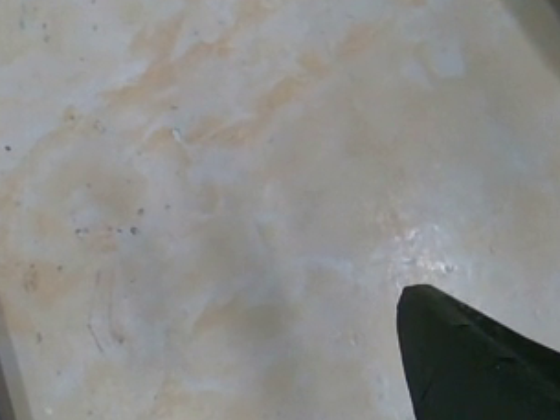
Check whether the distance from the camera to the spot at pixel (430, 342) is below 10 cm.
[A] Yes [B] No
B
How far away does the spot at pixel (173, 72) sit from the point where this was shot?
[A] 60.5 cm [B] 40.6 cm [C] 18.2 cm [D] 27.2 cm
D
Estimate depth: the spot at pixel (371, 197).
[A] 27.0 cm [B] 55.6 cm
A
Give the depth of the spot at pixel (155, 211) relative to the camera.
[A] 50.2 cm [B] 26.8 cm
B
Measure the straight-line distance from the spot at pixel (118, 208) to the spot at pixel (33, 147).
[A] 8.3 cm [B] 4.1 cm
B
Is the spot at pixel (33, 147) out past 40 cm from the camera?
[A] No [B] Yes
A
